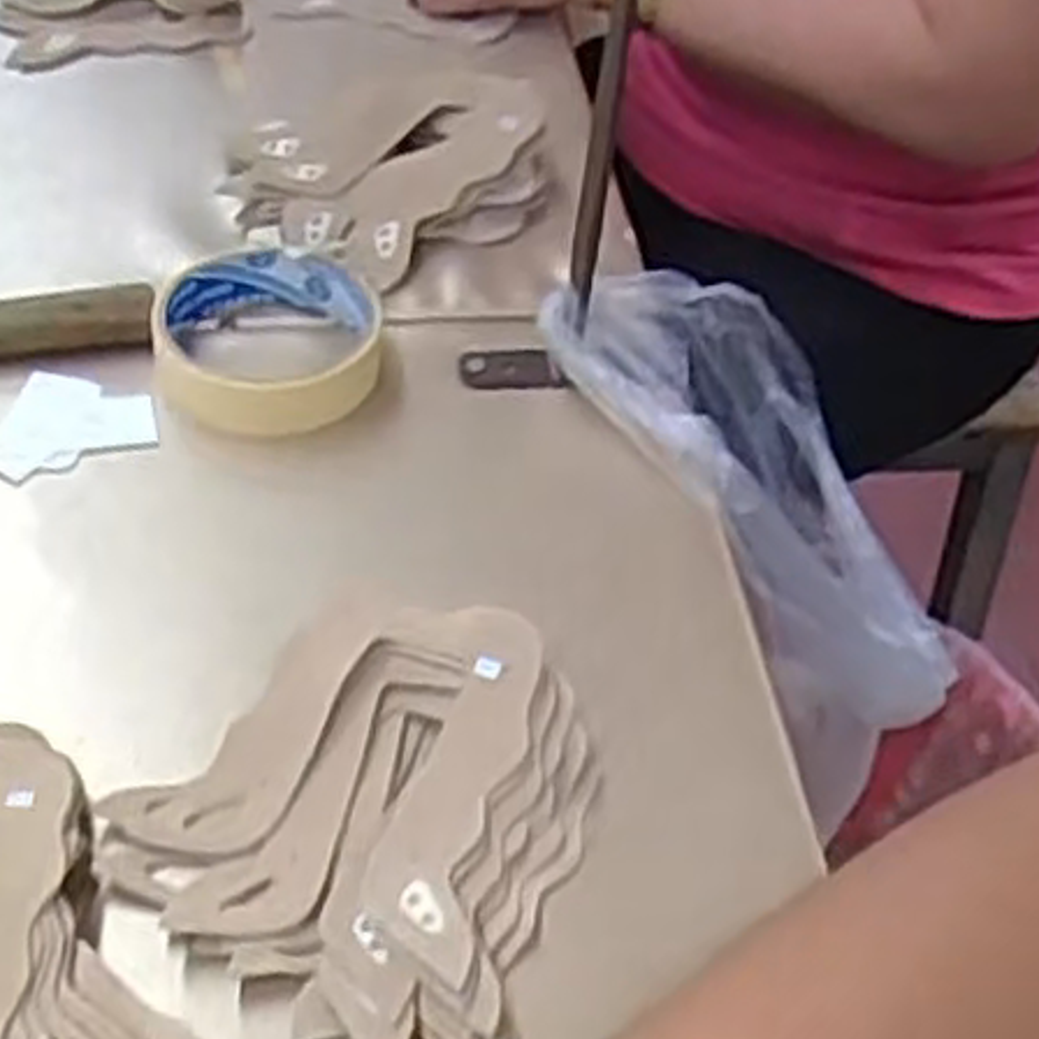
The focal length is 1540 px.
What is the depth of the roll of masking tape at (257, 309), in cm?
59.1
